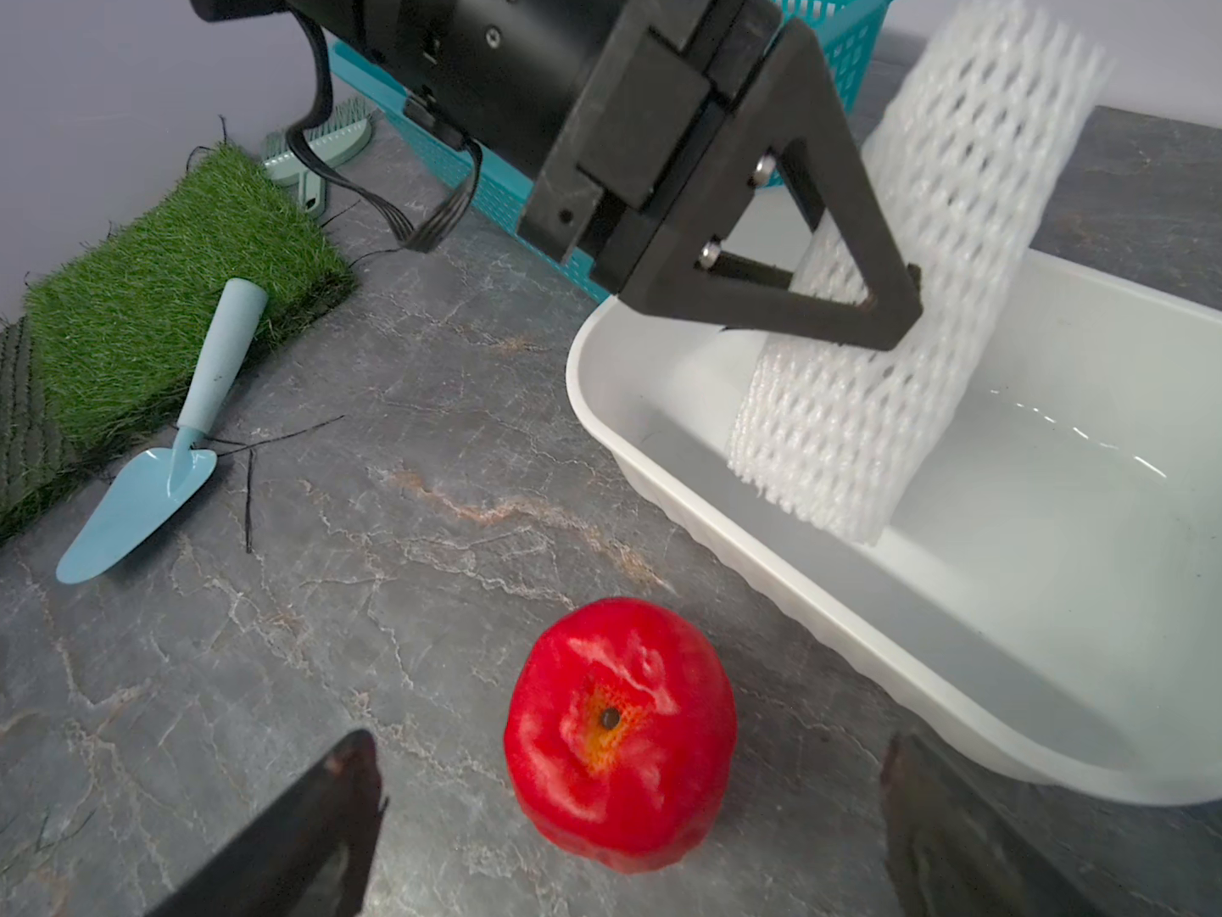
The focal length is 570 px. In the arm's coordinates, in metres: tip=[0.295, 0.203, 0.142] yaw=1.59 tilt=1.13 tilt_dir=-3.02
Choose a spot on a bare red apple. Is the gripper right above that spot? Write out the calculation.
Bare red apple: at (620, 735)
Where the gripper would land: (681, 819)
Error right in the image: about -0.015 m
Error up in the image: about 0.018 m
Image right, in the arm's axes = (cos(yaw), sin(yaw)) = (cos(1.59), sin(1.59)) = (-0.019, 1.000)
Image up, in the arm's axes = (-sin(yaw), cos(yaw)) = (-1.000, -0.019)
Move = error right * image right + error up * image up = -0.015 * (-0.019, 1.000) + 0.018 * (-1.000, -0.019) = (-0.018, -0.015) m
Target = tip + move = (0.295, 0.203) + (-0.018, -0.015) = (0.277, 0.188) m
Length of the move = sqrt((-0.018)^2 + (-0.015)^2) = 0.023 m
Lined up (within 0.02 m)? 0.023 >= 0.02, so no
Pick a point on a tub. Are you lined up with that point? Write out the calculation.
Tub: at (1082, 565)
Where the gripper would land: (681, 819)
Error right in the image: about 0.148 m
Error up in the image: about 0.079 m
Image right, in the arm's axes = (cos(yaw), sin(yaw)) = (cos(1.59), sin(1.59)) = (-0.019, 1.000)
Image up, in the arm's axes = (-sin(yaw), cos(yaw)) = (-1.000, -0.019)
Move = error right * image right + error up * image up = 0.148 * (-0.019, 1.000) + 0.079 * (-1.000, -0.019) = (-0.082, 0.146) m
Target = tip + move = (0.295, 0.203) + (-0.082, 0.146) = (0.213, 0.349) m
Length of the move = sqrt((-0.082)^2 + 0.146^2) = 0.167 m
Lined up (within 0.02 m)? 0.167 >= 0.02, so no
